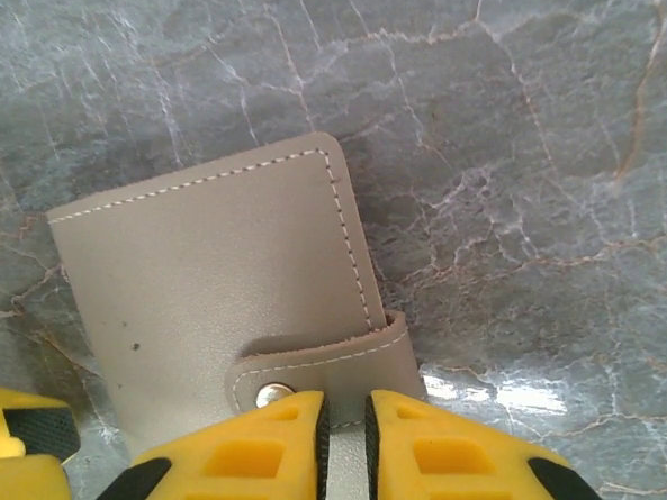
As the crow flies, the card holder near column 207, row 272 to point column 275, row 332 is 2.0 cm.
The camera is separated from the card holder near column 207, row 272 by 9.9 cm.
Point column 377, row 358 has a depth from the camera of 9.3 cm.
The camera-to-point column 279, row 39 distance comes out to 9.9 cm.
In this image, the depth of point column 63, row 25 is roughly 11.1 cm.
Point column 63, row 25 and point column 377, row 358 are 11.3 cm apart.
